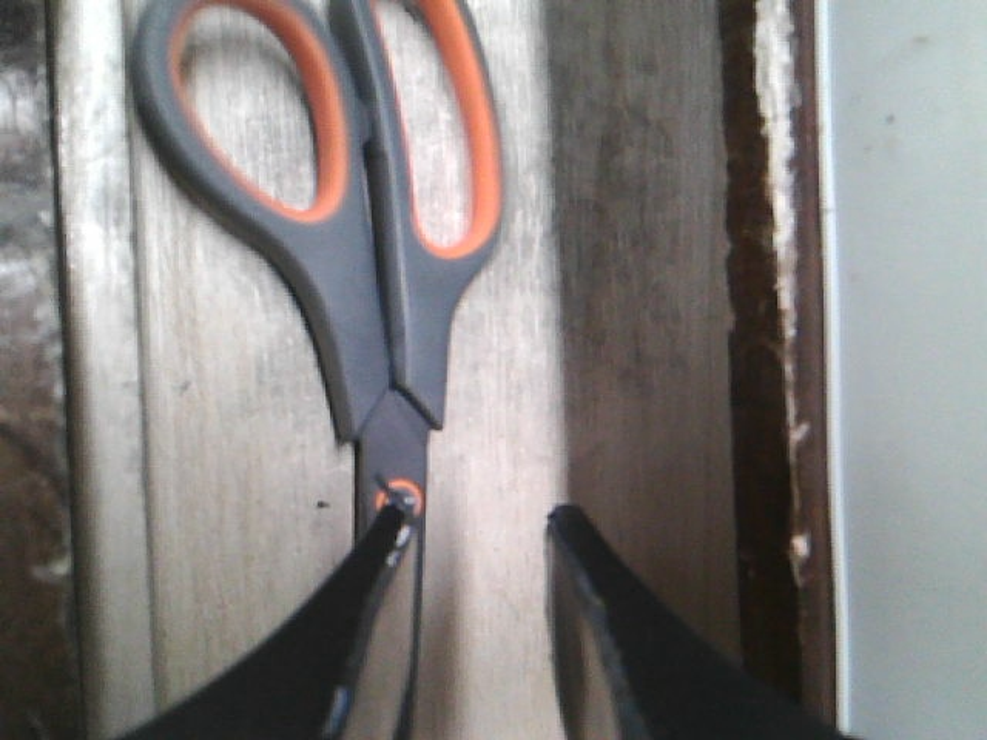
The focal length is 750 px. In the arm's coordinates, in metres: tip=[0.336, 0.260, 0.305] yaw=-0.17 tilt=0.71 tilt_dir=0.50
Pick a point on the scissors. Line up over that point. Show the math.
Scissors: pixel (375, 285)
Going straight down, the gripper lands at: (342, 513)
Gap right in the image ≈ 0.006 m
Gap up in the image ≈ 0.051 m
Image right, in the arm's axes = (cos(yaw), sin(yaw)) = (cos(-0.17), sin(-0.17)) = (0.986, -0.169)
Image up, in the arm's axes = (-sin(yaw), cos(yaw)) = (0.169, 0.986)
Move = gap right × image right + gap up × image up = 0.006 × (0.986, -0.169) + 0.051 × (0.169, 0.986) = (0.015, 0.049) m
Goal = tip + move = (0.336, 0.260) + (0.015, 0.049) = (0.351, 0.309) m
Length of the move = √(0.015² + 0.049²) = 0.051 m
Lined up to begin with (within 0.02 m)? 0.051 ≥ 0.02, so no
